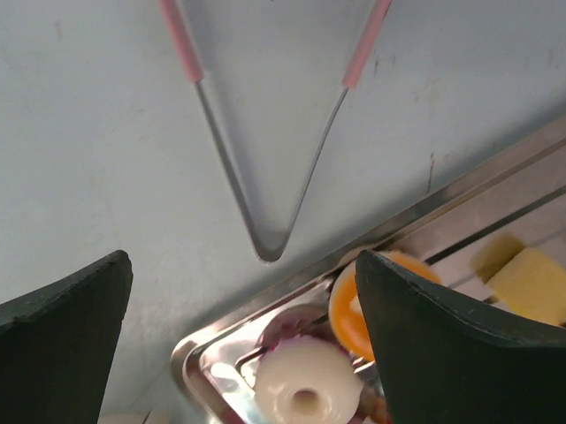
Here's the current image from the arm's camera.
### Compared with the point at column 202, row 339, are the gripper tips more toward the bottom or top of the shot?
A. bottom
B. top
B.

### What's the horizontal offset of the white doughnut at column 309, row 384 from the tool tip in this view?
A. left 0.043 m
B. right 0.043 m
B.

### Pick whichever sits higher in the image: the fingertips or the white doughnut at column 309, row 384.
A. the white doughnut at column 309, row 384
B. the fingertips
B.

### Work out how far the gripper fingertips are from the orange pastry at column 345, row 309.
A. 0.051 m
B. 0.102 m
B.

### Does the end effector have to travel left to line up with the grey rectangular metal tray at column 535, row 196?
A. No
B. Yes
A.

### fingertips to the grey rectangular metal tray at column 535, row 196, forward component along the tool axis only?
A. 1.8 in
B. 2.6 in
B.

